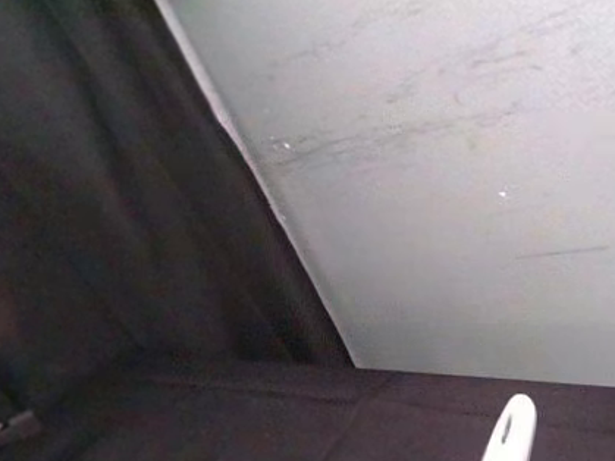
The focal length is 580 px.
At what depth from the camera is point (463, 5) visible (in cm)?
63.4

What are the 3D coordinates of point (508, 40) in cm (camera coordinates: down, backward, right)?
(-20.4, -61.9, 21.6)

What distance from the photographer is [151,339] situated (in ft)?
3.211

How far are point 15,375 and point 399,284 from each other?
1.978 feet

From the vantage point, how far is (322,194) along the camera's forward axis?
3.020 feet

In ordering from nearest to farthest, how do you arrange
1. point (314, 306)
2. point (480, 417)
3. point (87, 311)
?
point (480, 417)
point (87, 311)
point (314, 306)

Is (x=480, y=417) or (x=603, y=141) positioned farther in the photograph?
(x=603, y=141)

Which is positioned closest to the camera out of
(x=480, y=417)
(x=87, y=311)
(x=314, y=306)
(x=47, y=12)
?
(x=480, y=417)

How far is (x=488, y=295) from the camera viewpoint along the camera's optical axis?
80.6 cm

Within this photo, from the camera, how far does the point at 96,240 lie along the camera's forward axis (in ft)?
3.073

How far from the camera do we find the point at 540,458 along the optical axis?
34.8 cm

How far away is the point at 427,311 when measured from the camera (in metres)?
0.899

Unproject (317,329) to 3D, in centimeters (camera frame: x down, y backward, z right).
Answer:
(17.7, -102.4, 1.9)

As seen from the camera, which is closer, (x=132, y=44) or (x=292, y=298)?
(x=132, y=44)

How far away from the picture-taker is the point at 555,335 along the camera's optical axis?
76.3 centimetres

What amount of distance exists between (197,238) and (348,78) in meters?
0.380

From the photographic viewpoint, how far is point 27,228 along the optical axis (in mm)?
900

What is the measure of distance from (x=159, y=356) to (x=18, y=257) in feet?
0.848

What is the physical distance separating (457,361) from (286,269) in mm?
324

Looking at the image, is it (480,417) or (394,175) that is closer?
(480,417)

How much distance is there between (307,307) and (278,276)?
76 mm

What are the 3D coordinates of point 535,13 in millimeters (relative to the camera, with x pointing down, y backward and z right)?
(-222, -590, 233)

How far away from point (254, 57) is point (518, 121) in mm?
401
